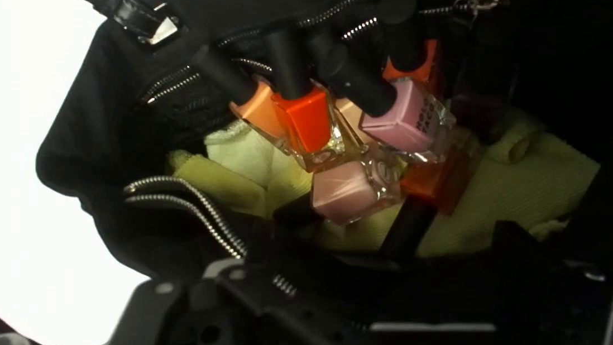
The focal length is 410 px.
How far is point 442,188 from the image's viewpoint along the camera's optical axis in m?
0.22

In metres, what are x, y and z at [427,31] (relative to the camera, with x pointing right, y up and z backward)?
(0.058, 0.068, -0.198)

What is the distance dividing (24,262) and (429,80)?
0.51 meters

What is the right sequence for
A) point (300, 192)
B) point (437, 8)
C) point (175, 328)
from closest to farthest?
point (175, 328), point (437, 8), point (300, 192)

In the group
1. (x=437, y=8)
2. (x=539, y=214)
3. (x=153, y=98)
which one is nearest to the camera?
(x=437, y=8)

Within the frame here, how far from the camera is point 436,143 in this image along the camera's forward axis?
0.680 ft

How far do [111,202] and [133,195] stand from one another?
0.037 feet

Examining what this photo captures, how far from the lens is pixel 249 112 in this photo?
0.22 metres

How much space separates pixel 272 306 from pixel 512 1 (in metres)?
0.16

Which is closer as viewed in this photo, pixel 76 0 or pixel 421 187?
pixel 421 187

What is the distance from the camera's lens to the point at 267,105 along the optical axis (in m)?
0.22

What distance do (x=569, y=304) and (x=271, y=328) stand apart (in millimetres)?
69

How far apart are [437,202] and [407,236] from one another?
28 mm

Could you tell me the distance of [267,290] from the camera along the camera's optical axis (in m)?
0.11

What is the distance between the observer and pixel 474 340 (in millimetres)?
92

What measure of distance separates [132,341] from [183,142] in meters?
0.19

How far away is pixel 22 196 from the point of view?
1.378 ft

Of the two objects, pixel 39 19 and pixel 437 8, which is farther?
pixel 39 19

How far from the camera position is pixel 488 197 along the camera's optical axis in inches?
8.74

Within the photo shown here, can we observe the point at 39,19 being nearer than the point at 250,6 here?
No

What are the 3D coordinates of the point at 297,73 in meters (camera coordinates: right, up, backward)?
(-0.005, 0.050, -0.208)

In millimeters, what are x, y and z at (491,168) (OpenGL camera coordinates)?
(101, 2, -223)

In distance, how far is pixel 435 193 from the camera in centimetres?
21.6
